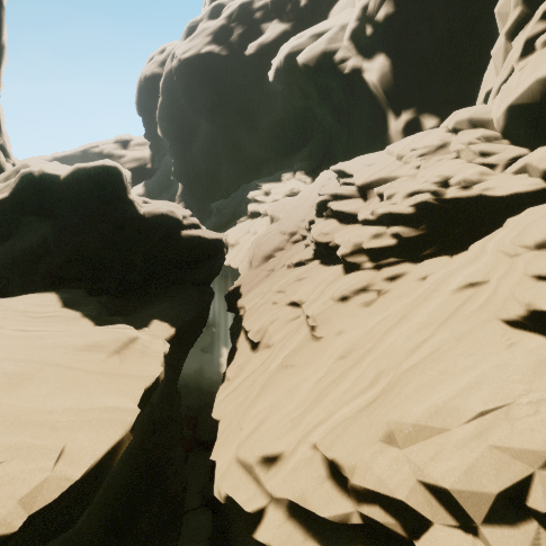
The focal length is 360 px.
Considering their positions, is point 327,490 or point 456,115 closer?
point 327,490

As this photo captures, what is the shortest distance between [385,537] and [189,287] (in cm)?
1219

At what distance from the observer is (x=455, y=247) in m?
9.93

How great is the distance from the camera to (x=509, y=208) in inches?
372

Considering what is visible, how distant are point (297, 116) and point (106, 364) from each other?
36381 mm

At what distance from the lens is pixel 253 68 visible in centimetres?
4501

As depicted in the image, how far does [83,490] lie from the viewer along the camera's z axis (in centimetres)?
550

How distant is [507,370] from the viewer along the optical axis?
5.51 metres

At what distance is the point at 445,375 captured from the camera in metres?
5.91

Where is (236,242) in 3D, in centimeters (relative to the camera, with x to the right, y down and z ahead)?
(-326, -282, 3254)

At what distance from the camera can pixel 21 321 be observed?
958cm

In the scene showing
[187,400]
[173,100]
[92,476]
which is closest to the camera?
[92,476]

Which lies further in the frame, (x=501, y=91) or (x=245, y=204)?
(x=245, y=204)

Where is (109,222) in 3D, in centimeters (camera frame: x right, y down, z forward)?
(-662, -208, 1454)

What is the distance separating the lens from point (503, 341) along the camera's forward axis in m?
6.11

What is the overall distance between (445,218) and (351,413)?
21.7ft

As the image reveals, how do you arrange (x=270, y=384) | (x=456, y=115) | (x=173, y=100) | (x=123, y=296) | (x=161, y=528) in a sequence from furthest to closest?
(x=173, y=100) > (x=123, y=296) > (x=456, y=115) > (x=161, y=528) > (x=270, y=384)

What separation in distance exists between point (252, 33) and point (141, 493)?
176 feet

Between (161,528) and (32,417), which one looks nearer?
(32,417)

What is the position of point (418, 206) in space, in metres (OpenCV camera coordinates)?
(4.31, -1.99, 10.59)

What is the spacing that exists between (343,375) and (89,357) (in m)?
5.59

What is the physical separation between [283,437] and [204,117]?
5211cm

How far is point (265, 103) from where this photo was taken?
43091mm
